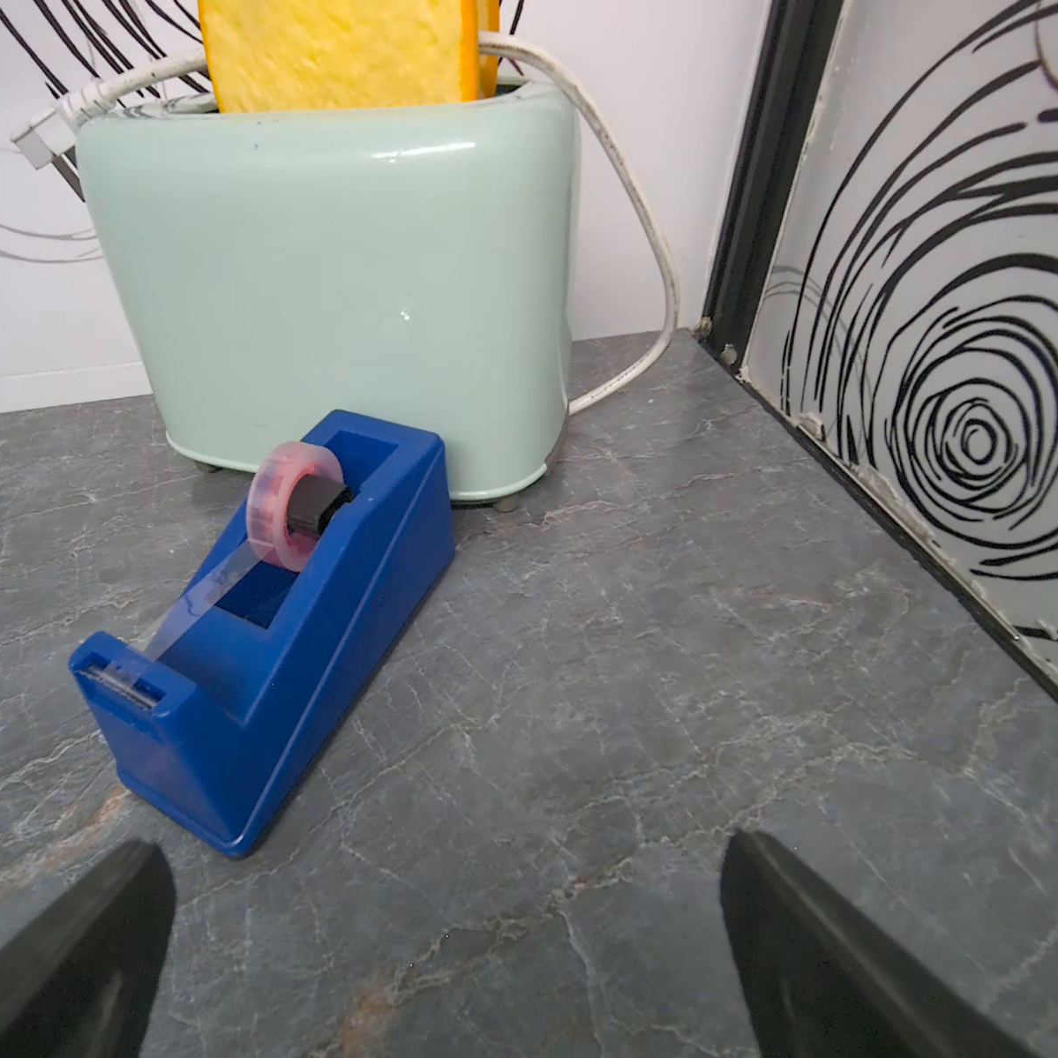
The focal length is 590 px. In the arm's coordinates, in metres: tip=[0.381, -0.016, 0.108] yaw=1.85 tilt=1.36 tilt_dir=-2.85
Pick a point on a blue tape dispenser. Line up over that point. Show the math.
Blue tape dispenser: at (276, 623)
Where the gripper would land: (473, 1047)
Offset right in the picture ≈ -0.061 m
Offset up in the picture ≈ 0.092 m
Picture right, in the arm's axes = (cos(yaw), sin(yaw)) = (cos(1.85), sin(1.85)) = (-0.276, 0.961)
Picture up, in the arm's axes = (-sin(yaw), cos(yaw)) = (-0.961, -0.276)
Move = offset right · picture right + offset up · picture up = -0.061 · (-0.276, 0.961) + 0.092 · (-0.961, -0.276) = (-0.072, -0.084) m
Target = tip + move = (0.381, -0.016) + (-0.072, -0.084) = (0.309, -0.100) m
Length of the move = √((-0.072)² + (-0.084)²) = 0.111 m
Lined up before the move (within 0.02 m)? 0.111 ≥ 0.02, so no
